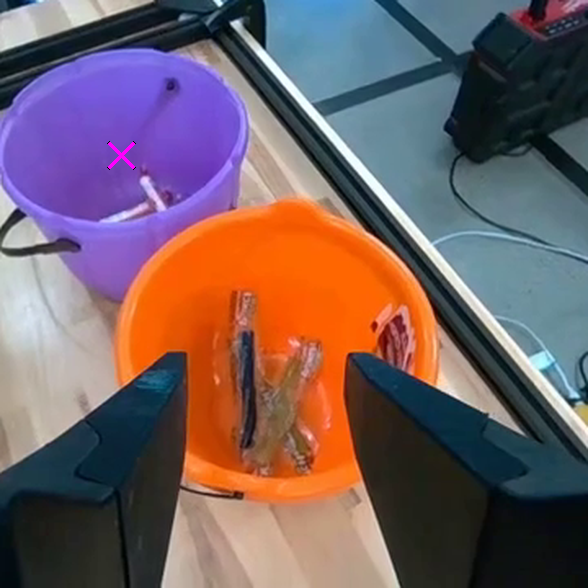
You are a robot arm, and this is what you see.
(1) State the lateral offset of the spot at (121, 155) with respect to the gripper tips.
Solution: I'd say 11 cm left.
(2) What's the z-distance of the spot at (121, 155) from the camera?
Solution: About 47 cm.
